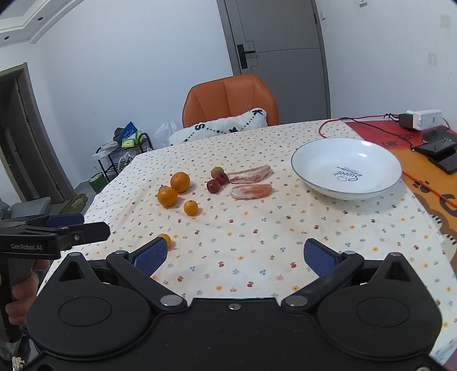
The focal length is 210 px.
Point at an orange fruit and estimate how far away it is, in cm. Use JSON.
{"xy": [180, 182], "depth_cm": 41.1}
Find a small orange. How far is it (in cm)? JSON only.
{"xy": [191, 206], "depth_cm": 35.1}
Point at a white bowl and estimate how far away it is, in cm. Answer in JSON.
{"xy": [348, 169], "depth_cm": 36.8}
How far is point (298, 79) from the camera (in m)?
1.732
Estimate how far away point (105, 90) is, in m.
1.783
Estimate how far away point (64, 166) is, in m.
2.265
